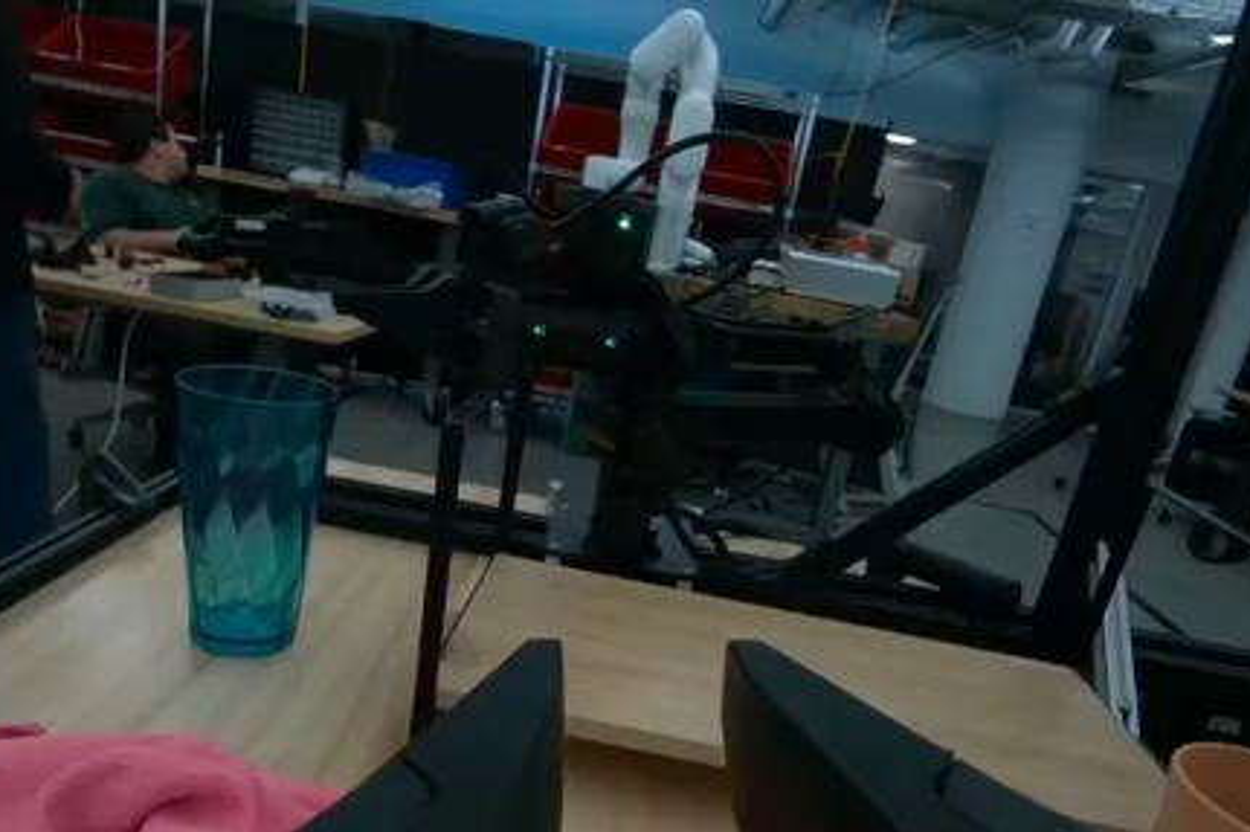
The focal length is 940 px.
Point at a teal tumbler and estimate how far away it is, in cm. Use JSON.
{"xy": [256, 416], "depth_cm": 49.0}
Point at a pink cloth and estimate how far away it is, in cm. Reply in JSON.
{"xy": [42, 798], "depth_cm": 36.0}
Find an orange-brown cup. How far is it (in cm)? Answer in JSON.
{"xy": [1242, 787], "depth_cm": 37.2}
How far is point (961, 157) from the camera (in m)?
4.52
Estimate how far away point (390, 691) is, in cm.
53.6
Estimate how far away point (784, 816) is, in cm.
9.1
